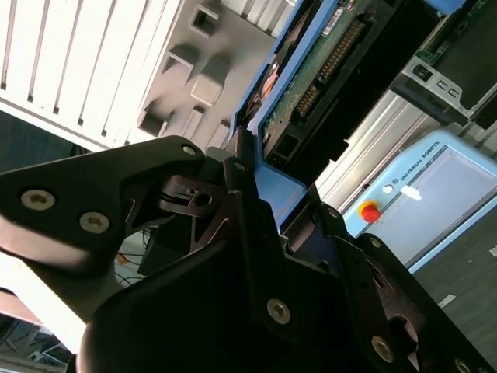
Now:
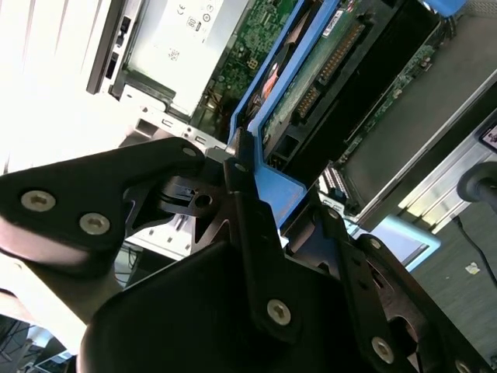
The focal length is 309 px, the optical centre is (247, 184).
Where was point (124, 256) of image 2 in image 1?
[138, 236]
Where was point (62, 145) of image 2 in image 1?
[98, 60]
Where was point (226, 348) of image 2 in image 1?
on the gripper
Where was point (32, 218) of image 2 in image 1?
on the gripper
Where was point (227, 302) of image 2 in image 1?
on the gripper
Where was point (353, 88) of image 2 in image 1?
moved
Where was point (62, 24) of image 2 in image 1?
out of view
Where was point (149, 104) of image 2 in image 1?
out of view
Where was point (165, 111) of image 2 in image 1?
out of view
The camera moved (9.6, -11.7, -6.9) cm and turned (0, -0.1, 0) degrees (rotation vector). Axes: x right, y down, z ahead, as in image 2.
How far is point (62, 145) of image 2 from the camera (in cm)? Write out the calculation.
Same point in image 1: (98, 60)
Lens distortion: small
Corrected for the turn = (98, 60) rotated by (0, 0.1, 0) degrees = (99, 60)
Parallax in y = 60 - 145 = -85 px
Pixels from centre = 60 - 184 = -124 px
Depth = (focal length * move down - pixels from centre * move ahead) / parallax = (309 * (-11.7) - (-124) * (-6.9)) / (-85) = (-3615.3 - 855.6) / (-85) = -4470.9 / (-85) = 52.6 cm
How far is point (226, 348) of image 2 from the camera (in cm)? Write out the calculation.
Same point in image 1: it moves with the camera, so can't triangulate
Depth ≈ 6.1 cm
